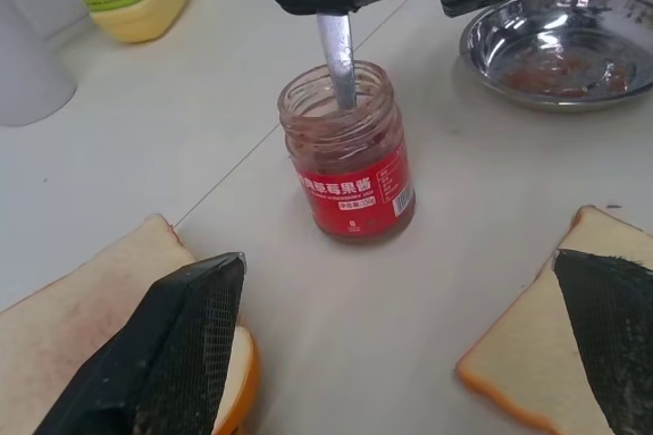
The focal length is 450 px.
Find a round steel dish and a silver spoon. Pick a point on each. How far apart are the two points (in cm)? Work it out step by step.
Round steel dish: pixel (579, 41), depth ≈ 31.9 cm
Silver spoon: pixel (337, 60), depth ≈ 19.8 cm
Gap across the image ≈ 17.9 cm
Depth gap = 31.9 − 19.8 = 12.1 cm
Distance = √(gap across the image² + depth gap²) = √(17.9² + 12.1²) = 21.6 cm
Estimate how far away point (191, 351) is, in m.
0.071
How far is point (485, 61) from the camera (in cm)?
31.6
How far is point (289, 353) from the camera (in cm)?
21.4
